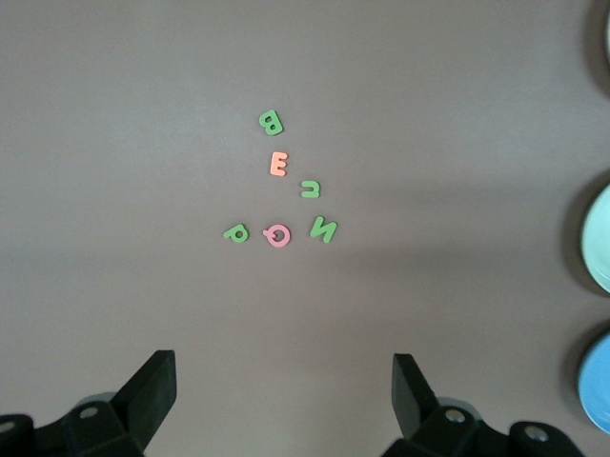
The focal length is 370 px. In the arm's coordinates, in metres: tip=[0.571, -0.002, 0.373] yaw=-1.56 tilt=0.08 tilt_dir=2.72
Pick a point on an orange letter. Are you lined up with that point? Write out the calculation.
Orange letter: pixel (278, 159)
Where the gripper would land: (309, 234)
Error right in the picture ≈ -0.041 m
Error up in the picture ≈ 0.105 m
Picture right, in the arm's axes = (cos(yaw), sin(yaw)) = (cos(-1.56), sin(-1.56)) = (0.011, -1.000)
Picture up, in the arm's axes = (-sin(yaw), cos(yaw)) = (1.000, 0.011)
Move = error right × picture right + error up × picture up = -0.041 × (0.011, -1.000) + 0.105 × (1.000, 0.011) = (0.105, 0.042) m
Goal = tip + move = (0.571, -0.002) + (0.105, 0.042) = (0.676, 0.040) m
Distance to move = √(0.105² + 0.042²) = 0.113 m
Lined up (within 0.02 m)? 0.113 ≥ 0.02, so no
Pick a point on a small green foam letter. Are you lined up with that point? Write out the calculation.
Small green foam letter: pixel (238, 233)
Where the gripper would land: (309, 234)
Error right in the picture ≈ -0.103 m
Error up in the picture ≈ 0.001 m
Picture right, in the arm's axes = (cos(yaw), sin(yaw)) = (cos(-1.56), sin(-1.56)) = (0.011, -1.000)
Picture up, in the arm's axes = (-sin(yaw), cos(yaw)) = (1.000, 0.011)
Move = error right × picture right + error up × picture up = -0.103 × (0.011, -1.000) + 0.001 × (1.000, 0.011) = (0.000, 0.103) m
Goal = tip + move = (0.571, -0.002) + (0.000, 0.103) = (0.571, 0.101) m
Distance to move = √(0.000² + 0.103²) = 0.103 m
Lined up (within 0.02 m)? 0.103 ≥ 0.02, so no
